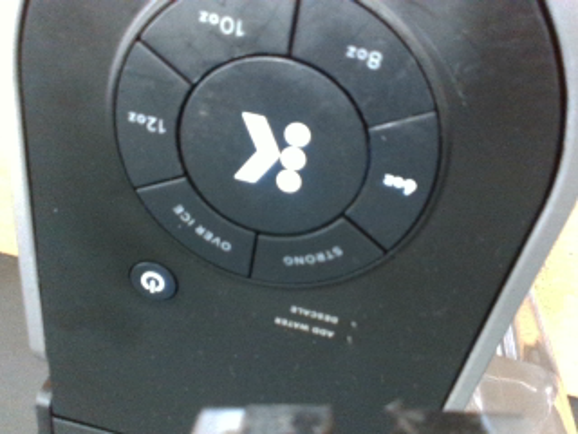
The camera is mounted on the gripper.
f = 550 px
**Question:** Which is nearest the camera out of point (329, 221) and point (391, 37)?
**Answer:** point (391, 37)

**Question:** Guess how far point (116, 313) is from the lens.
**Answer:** 144 millimetres

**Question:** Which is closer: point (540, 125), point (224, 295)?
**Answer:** point (540, 125)

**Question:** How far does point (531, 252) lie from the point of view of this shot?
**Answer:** 115 millimetres

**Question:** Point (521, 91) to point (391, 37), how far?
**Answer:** 25 millimetres

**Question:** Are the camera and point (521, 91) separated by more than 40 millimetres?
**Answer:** yes

